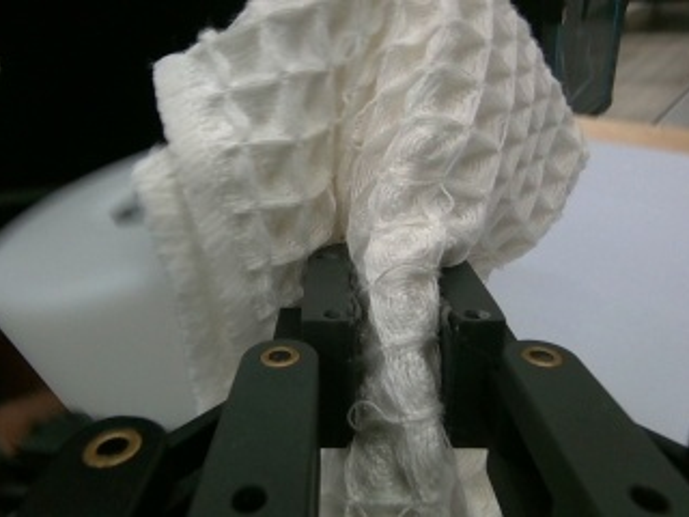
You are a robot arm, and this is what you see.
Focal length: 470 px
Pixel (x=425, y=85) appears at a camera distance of 8.7 cm.
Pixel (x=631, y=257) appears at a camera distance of 28.5 cm.
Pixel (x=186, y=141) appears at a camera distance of 8.7 cm.
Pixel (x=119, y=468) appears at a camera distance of 5.2 cm.
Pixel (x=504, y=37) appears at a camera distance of 9.5 cm.
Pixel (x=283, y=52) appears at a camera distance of 8.9 cm.
